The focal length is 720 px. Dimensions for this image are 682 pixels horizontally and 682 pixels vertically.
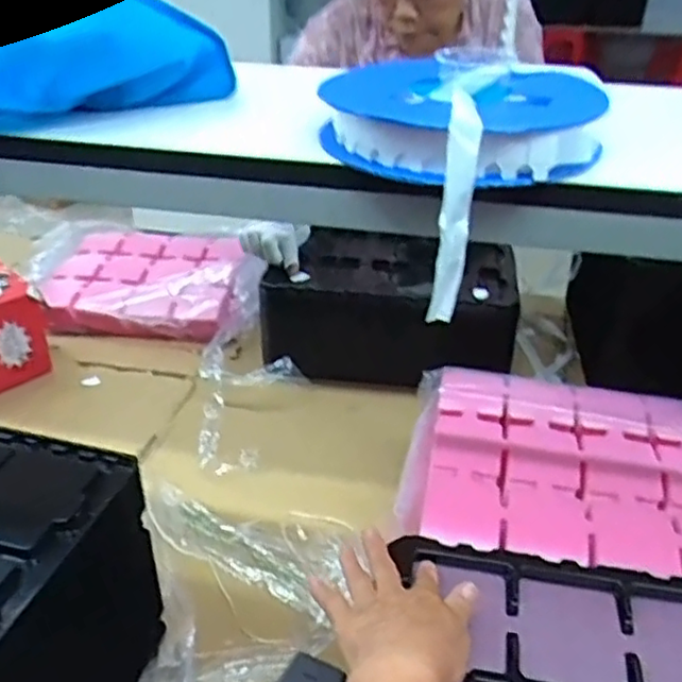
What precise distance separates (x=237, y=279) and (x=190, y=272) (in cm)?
9.4

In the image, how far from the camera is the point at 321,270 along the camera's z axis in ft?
3.76

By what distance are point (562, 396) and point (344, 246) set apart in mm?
413

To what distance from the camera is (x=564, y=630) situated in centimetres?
52.1

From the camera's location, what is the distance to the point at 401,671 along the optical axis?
1.304 ft

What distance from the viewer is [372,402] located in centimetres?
96.2

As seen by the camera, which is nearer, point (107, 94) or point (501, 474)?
point (107, 94)

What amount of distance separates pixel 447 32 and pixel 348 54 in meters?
0.16

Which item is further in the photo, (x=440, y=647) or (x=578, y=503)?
(x=578, y=503)

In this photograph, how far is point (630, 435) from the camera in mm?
793

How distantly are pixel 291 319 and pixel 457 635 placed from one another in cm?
62.0

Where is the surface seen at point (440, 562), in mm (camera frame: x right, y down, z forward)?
(78, 174, 565)

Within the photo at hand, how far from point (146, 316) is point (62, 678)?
2.212 ft

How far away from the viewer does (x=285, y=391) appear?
1010mm

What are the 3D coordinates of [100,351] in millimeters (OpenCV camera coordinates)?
(-375, 16, 1120)

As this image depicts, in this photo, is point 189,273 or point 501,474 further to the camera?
point 189,273

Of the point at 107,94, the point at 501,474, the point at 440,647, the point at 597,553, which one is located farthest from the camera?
the point at 501,474

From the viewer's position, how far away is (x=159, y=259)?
1265 mm

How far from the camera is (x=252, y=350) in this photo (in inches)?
44.61

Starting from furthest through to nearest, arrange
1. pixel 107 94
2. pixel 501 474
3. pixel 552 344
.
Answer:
pixel 552 344, pixel 501 474, pixel 107 94

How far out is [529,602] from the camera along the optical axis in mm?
538

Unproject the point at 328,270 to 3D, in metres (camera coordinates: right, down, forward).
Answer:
(-0.019, -0.112, 1.137)

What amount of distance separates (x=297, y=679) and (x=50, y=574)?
0.790ft
